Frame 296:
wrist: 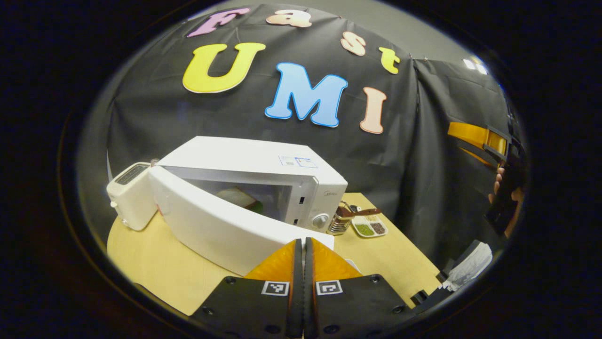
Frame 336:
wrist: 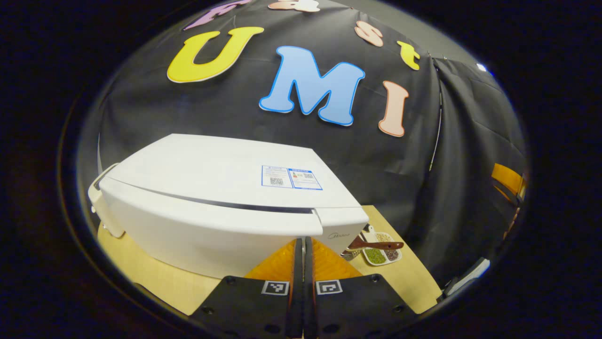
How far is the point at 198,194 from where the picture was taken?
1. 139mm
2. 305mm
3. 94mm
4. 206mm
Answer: 1. 139mm
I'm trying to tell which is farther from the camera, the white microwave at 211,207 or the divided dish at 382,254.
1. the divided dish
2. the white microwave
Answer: 1. the divided dish
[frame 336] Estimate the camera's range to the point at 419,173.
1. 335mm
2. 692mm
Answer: 2. 692mm
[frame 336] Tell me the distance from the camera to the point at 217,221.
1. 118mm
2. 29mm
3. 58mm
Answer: 1. 118mm
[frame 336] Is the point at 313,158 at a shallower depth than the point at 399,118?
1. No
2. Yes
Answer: 2. Yes
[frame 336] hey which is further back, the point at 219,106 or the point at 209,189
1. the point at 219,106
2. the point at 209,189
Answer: 1. the point at 219,106
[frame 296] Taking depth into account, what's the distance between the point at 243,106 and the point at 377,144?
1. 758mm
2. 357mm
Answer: 1. 758mm
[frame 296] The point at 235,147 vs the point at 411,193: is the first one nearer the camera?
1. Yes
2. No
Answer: 1. Yes
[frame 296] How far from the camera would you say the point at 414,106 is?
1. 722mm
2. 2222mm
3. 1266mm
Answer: 1. 722mm
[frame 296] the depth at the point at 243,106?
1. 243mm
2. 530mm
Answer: 2. 530mm
